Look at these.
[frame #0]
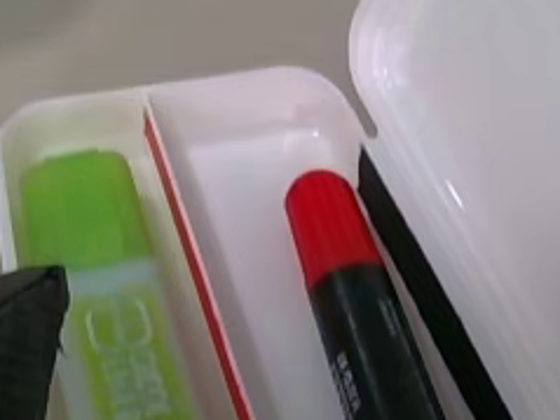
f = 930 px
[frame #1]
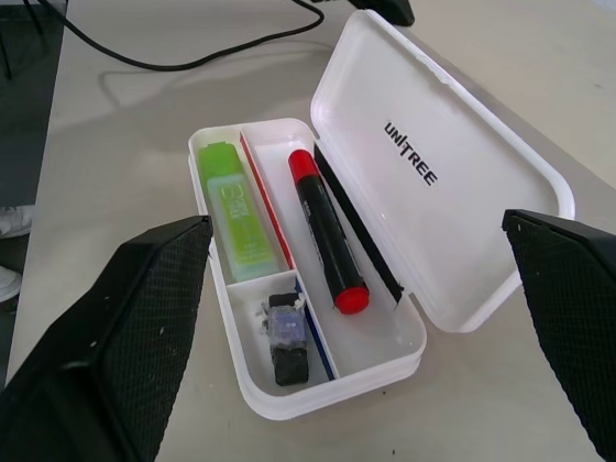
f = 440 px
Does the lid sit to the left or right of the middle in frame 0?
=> left
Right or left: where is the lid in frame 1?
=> right
